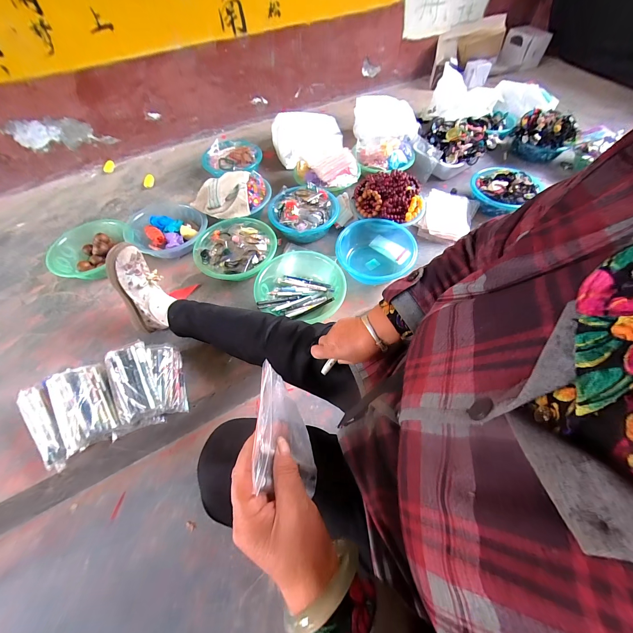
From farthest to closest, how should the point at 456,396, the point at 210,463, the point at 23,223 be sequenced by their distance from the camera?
the point at 23,223, the point at 210,463, the point at 456,396

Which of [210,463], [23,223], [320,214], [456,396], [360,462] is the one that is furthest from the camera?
[23,223]

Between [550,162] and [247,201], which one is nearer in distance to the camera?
[247,201]

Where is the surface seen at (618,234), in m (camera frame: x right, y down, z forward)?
(0.170, -0.046, 0.152)

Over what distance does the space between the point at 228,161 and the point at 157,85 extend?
459mm

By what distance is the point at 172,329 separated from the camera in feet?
2.17

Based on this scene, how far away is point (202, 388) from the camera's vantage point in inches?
25.73

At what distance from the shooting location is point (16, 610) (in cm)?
59.1

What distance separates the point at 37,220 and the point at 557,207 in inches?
59.64

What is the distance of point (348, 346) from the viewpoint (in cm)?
42.7

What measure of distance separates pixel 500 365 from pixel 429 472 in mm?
95

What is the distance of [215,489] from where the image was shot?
36.9 centimetres

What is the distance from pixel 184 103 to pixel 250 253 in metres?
0.93

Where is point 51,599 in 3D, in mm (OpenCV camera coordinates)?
(-587, 625, 594)

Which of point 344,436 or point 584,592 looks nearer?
point 584,592

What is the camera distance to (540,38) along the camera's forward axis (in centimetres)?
153.9

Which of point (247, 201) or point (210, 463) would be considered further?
point (247, 201)

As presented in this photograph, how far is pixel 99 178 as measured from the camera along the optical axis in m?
1.16

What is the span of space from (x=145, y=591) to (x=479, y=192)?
1.44m

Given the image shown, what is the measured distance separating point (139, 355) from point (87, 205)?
885 mm

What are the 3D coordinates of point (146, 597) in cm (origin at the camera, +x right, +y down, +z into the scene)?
(-37.6, 62.0, 59.2)

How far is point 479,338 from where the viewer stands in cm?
20.4

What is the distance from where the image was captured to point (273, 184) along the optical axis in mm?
1174
